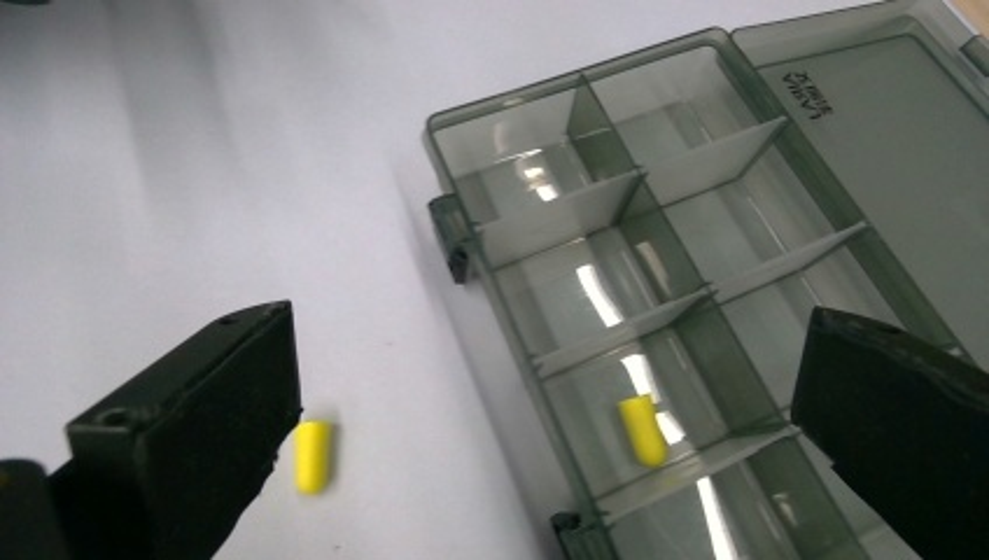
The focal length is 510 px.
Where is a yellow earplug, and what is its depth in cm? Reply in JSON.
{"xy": [637, 409], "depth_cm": 18.2}
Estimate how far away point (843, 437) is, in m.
0.081
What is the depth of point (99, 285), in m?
0.207
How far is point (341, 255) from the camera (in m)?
0.213
